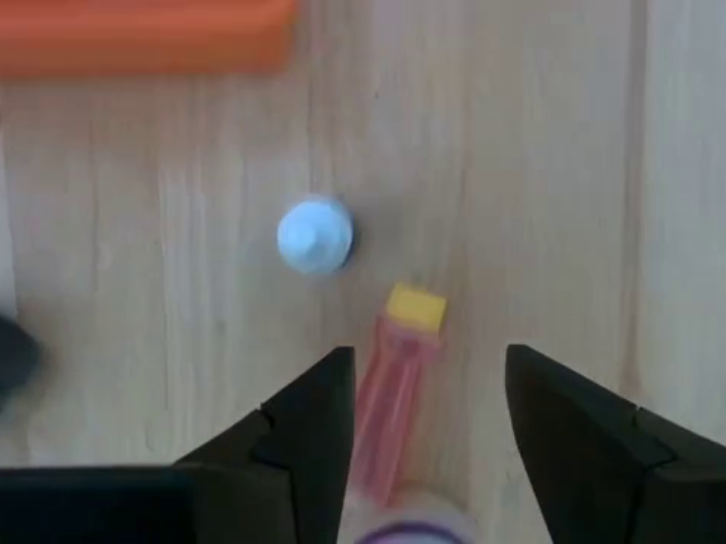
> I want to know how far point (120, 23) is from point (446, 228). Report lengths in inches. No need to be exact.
4 in
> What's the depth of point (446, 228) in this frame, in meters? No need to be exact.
0.13 m
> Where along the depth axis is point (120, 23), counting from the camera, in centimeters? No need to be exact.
12 cm
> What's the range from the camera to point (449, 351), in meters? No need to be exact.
0.14 m
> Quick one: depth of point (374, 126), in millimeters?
133 mm
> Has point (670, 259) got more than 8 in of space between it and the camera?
No
